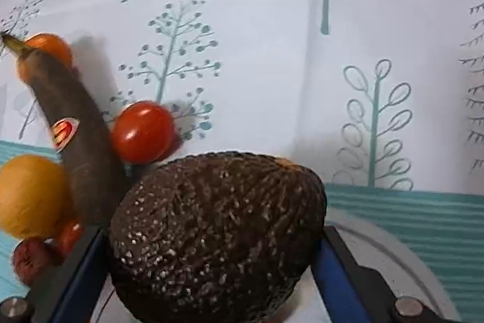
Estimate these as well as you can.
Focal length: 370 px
> Not the length, the width: how wide is the cherry tomato at pixel (145, 127)? Reply in plain English.
For the cherry tomato at pixel (145, 127), the width is 3.6 cm.
> For this image, determine the depth of the cherry tomato at pixel (145, 127). Reply in plain English.
Measured from the camera, the cherry tomato at pixel (145, 127) is 19.5 cm away.
> I'm trying to figure out if the yellow stickered fruit at pixel (29, 191) or the avocado at pixel (213, 238) is closer to the camera. Which? Reply in plain English.
From the camera's viewpoint, the closer of the yellow stickered fruit at pixel (29, 191) and the avocado at pixel (213, 238) is the avocado.
